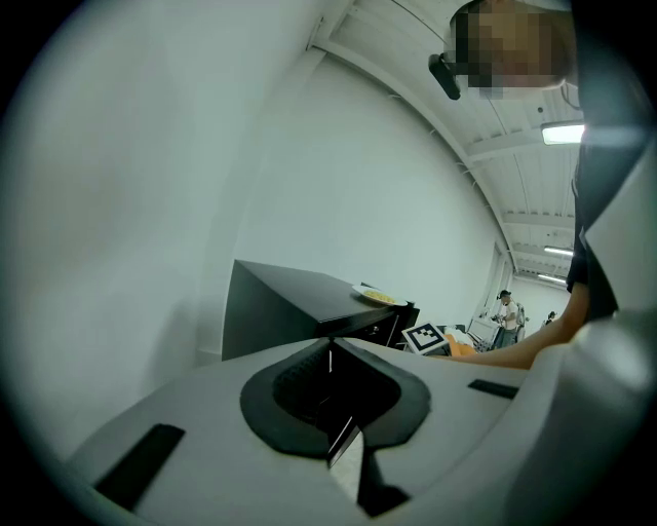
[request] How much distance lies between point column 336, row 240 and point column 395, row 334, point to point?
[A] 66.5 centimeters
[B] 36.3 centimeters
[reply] A
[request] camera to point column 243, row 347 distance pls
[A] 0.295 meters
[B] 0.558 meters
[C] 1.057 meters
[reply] A
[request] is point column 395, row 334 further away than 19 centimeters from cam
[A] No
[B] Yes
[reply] B
